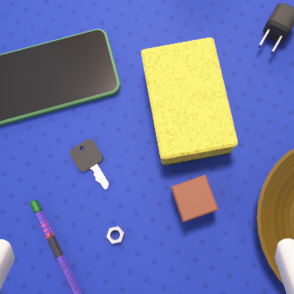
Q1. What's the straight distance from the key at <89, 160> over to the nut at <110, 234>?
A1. 6.7 centimeters

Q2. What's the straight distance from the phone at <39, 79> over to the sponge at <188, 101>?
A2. 14.3 centimeters

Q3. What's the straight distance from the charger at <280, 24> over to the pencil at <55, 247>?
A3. 27.2 centimeters

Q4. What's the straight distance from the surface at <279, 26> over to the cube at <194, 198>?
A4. 17.0 centimeters

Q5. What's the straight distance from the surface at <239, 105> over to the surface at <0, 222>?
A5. 23.6 centimeters

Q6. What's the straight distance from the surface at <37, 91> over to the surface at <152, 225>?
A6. 15.9 centimeters

